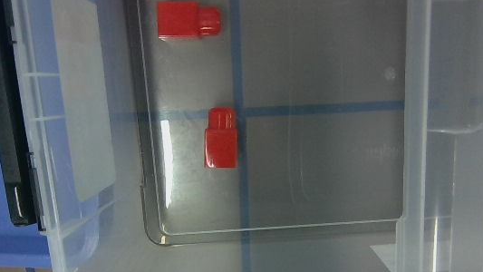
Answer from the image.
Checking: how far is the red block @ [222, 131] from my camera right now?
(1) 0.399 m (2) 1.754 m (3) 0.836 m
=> (1) 0.399 m
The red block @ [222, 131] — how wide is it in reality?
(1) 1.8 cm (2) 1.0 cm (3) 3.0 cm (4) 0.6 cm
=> (3) 3.0 cm
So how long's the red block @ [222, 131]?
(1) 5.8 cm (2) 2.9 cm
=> (1) 5.8 cm
